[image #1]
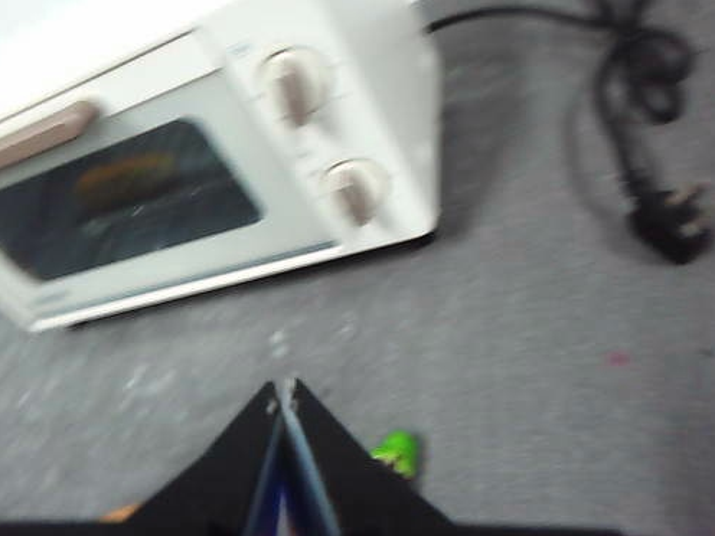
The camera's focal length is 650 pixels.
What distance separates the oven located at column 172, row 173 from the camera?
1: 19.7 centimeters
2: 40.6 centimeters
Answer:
2: 40.6 centimeters
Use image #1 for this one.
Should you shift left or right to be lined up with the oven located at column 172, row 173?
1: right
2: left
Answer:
2: left
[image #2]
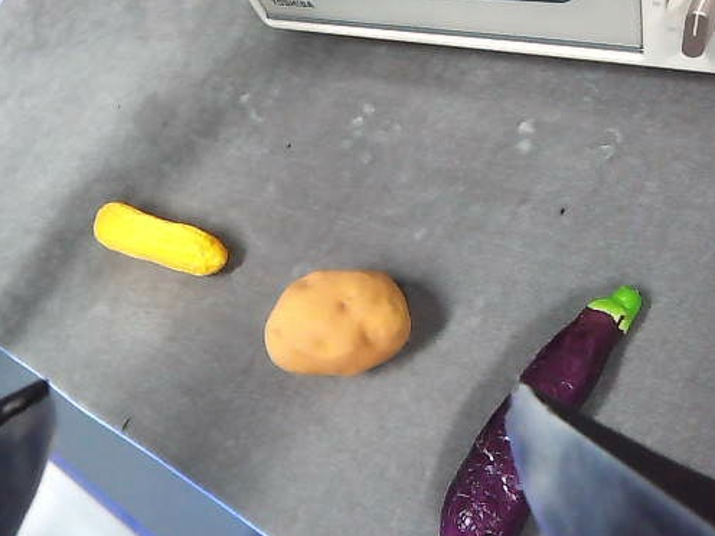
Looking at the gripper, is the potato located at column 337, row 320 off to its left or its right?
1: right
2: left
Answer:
1: right
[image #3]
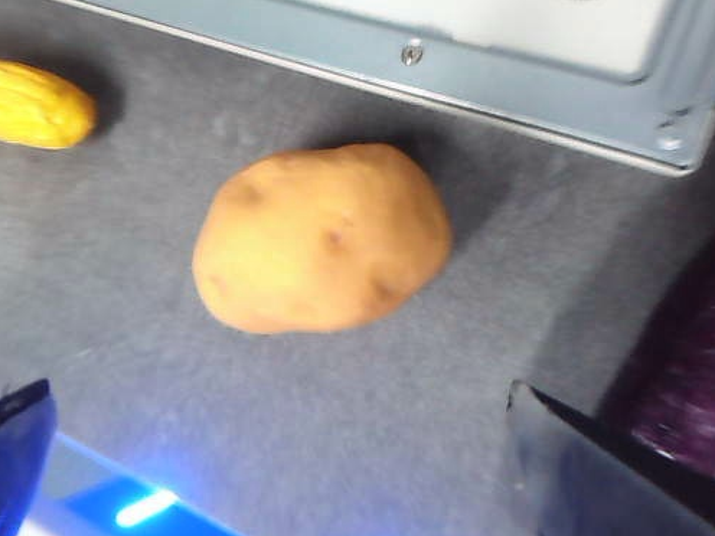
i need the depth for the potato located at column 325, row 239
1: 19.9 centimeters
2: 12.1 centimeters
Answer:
1: 19.9 centimeters
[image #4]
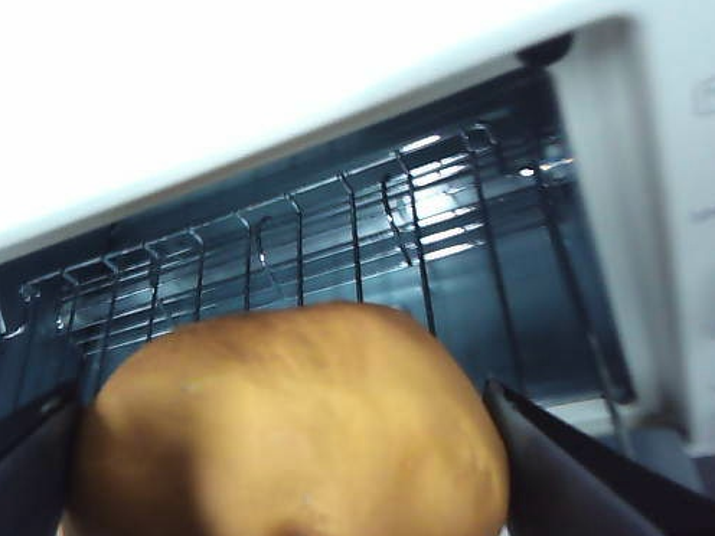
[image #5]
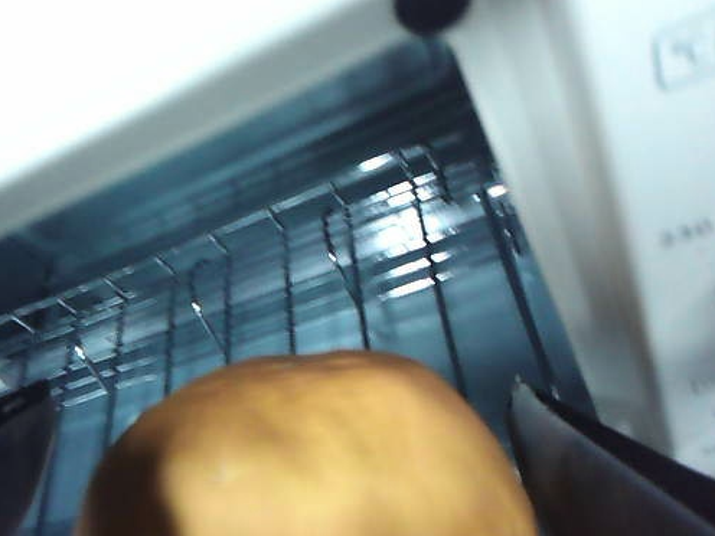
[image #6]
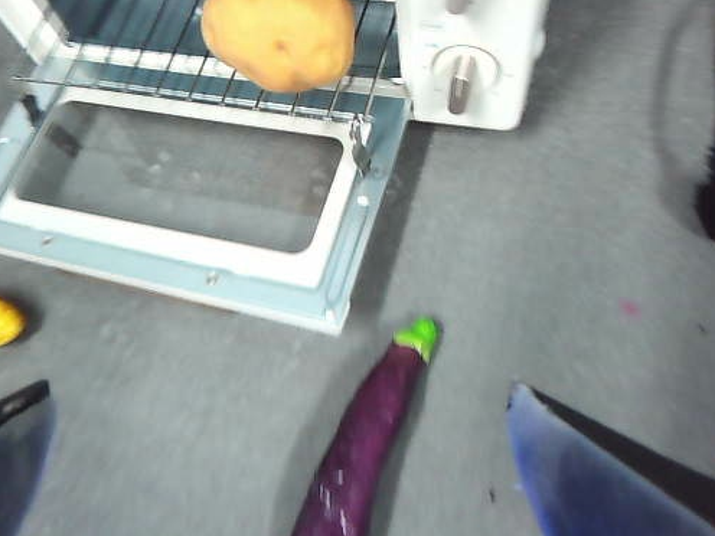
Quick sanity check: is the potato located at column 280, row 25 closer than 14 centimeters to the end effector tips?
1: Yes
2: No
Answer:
2: No
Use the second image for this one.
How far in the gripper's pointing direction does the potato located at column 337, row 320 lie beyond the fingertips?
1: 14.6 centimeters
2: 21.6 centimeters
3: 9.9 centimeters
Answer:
2: 21.6 centimeters
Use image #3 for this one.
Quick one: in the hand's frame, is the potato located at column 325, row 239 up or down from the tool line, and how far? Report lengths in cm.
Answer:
1.0 centimeters up
